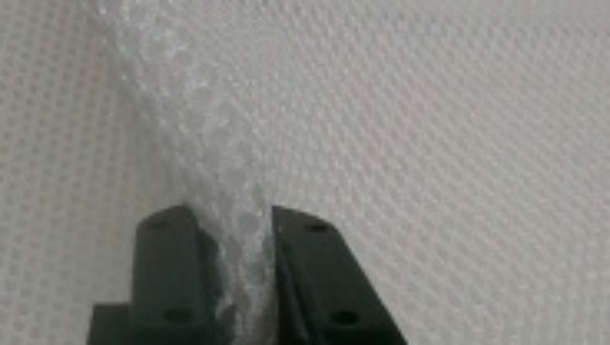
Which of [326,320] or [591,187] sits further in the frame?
[591,187]

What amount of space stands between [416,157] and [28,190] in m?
0.10

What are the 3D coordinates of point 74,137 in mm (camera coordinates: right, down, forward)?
(-53, -8, 161)

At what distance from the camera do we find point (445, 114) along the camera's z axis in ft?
0.67

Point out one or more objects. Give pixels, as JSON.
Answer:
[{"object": "mesh bag", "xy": [492, 74]}]

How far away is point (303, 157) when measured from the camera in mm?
187

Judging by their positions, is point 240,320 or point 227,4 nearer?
point 240,320

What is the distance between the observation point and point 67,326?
14.3 cm

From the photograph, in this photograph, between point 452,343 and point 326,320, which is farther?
point 452,343

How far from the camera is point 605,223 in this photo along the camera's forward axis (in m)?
0.21

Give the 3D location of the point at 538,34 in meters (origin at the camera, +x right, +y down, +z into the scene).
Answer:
(0.064, -0.039, 0.225)

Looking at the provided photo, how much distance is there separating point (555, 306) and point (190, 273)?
13.0cm

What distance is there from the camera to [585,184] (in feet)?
0.69

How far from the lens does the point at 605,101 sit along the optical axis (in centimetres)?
22.3

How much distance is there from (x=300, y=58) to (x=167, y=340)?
0.437ft

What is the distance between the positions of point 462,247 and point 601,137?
0.06 meters

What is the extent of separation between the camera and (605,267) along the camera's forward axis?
0.20m

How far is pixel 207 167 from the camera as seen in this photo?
0.354ft
